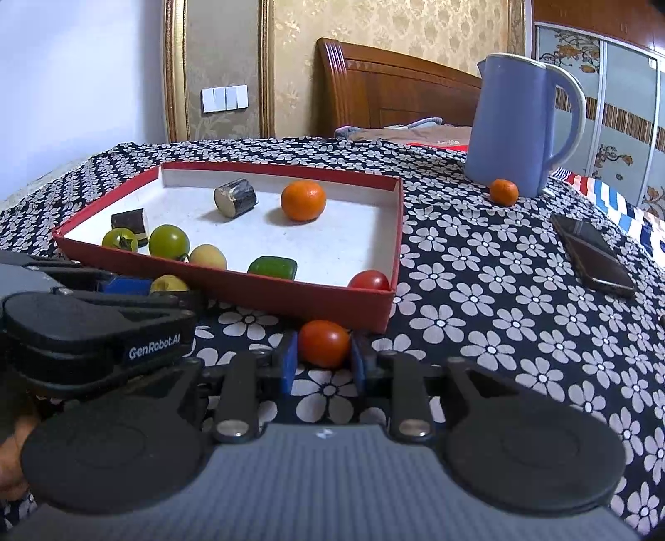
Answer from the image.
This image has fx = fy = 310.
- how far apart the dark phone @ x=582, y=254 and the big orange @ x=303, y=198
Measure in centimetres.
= 30.6
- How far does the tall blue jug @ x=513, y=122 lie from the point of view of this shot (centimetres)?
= 38.3
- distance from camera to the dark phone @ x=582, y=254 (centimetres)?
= 24.8
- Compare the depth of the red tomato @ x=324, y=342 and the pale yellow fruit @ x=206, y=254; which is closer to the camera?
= red tomato
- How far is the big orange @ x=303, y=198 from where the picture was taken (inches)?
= 11.1
